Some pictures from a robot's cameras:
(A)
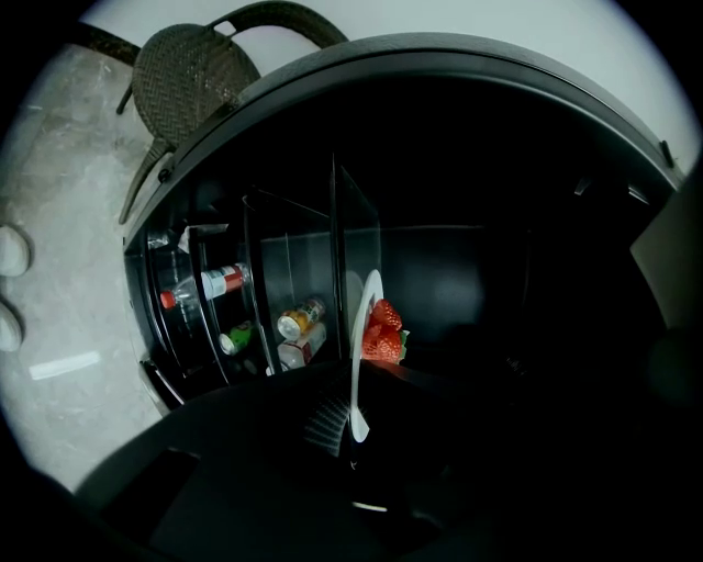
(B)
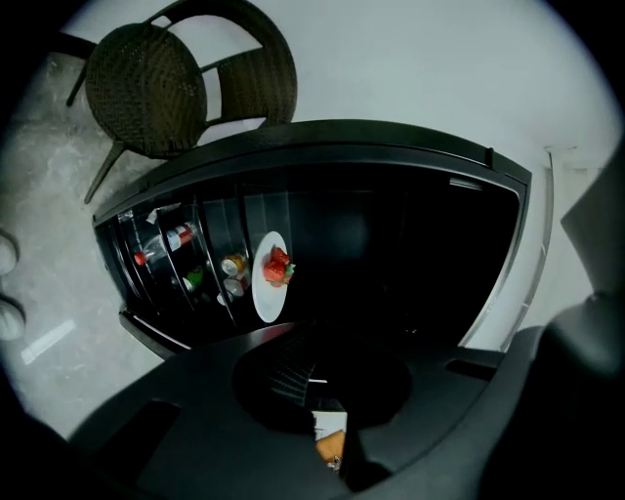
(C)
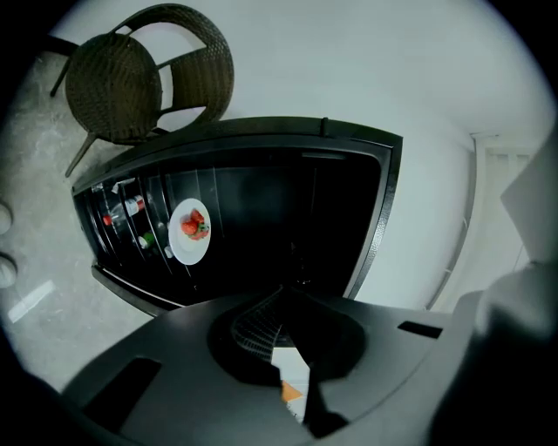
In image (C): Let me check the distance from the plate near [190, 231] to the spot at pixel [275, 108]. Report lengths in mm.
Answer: about 544 millimeters
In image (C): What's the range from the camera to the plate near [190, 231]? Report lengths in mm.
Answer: about 255 millimeters
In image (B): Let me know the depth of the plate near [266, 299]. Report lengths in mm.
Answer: about 221 millimeters
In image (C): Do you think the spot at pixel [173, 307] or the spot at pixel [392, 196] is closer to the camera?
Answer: the spot at pixel [392, 196]
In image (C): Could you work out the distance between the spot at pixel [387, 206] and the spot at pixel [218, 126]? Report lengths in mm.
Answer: about 241 millimeters
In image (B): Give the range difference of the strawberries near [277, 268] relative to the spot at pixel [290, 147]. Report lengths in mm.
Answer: about 128 millimeters
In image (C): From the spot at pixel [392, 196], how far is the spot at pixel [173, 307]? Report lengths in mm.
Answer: about 522 millimeters
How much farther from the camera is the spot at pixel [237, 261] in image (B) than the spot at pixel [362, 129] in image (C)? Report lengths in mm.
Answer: 282 millimeters
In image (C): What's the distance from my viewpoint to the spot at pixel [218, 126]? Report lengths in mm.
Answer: about 124 millimeters
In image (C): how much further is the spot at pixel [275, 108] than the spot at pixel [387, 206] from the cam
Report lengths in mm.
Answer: about 280 millimeters
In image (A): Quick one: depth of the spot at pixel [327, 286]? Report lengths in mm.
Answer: about 380 millimeters
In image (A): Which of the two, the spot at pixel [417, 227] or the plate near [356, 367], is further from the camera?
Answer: the spot at pixel [417, 227]
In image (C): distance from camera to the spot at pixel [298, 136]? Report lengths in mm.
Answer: about 129 millimeters
